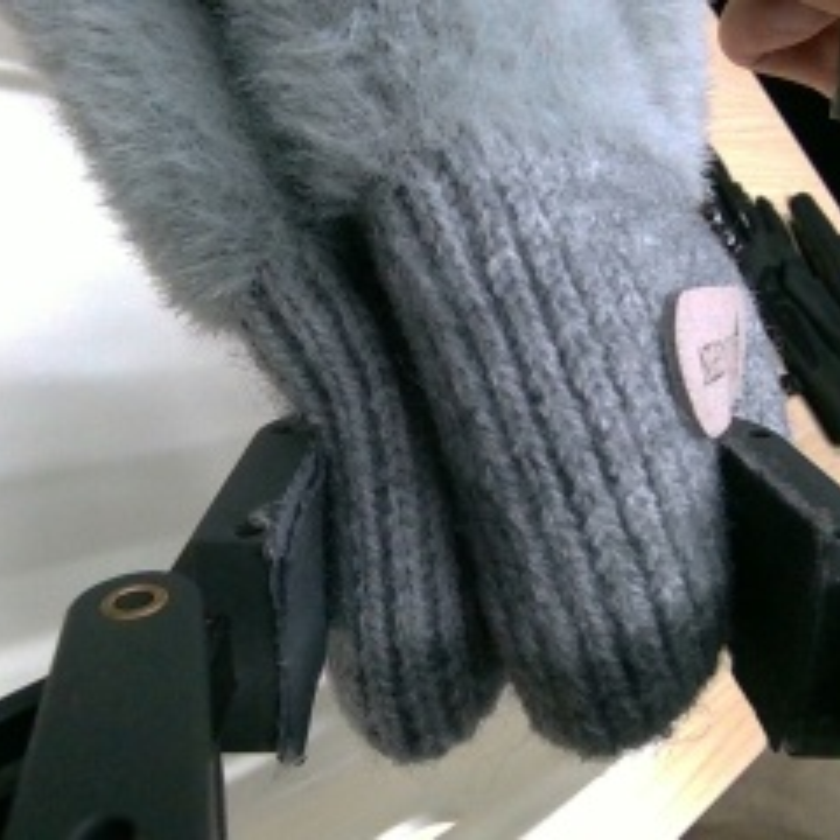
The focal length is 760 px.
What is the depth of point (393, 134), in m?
0.082
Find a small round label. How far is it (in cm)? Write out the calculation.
Location: (708, 358)
Opposite edges: (708, 288), (708, 435)
Apparent span = 435 - 288 = 147 px
True span: about 1.7 cm
Depth = focal length * true span / apparent span = 760 * 1.7 / 147 = 8.8 cm
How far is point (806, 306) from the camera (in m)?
0.488
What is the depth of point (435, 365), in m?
0.081
